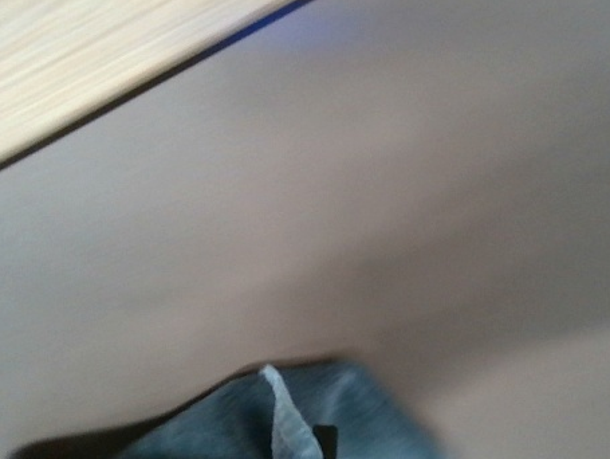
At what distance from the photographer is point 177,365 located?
20.1 cm

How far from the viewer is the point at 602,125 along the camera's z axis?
16.5cm

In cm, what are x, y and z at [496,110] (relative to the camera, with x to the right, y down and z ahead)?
(6.1, -3.8, 16.5)

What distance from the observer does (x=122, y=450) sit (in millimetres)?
216

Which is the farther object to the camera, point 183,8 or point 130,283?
point 130,283

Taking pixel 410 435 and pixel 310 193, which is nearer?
pixel 310 193

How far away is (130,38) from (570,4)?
0.422 ft

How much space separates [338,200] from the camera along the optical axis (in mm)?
176

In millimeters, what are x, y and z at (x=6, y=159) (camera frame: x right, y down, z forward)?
(-94, -22, 172)

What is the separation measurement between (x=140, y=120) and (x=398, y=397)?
5.50 inches

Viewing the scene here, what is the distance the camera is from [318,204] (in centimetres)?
17.7

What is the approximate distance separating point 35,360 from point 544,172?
19.8 cm

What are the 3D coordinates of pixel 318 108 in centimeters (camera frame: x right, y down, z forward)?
(0.4, -3.8, 16.6)

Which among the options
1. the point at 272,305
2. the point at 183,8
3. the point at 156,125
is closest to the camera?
the point at 183,8

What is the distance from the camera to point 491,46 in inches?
6.23

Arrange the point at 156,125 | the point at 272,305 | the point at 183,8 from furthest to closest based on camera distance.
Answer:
the point at 272,305 > the point at 156,125 > the point at 183,8

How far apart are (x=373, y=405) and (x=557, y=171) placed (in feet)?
0.366

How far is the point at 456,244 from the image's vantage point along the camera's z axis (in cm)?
18.1

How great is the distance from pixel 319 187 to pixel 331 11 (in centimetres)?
5.3

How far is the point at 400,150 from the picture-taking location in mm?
170

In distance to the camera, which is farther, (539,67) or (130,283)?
(130,283)

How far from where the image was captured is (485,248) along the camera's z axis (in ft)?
0.593

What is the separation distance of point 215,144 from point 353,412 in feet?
0.373
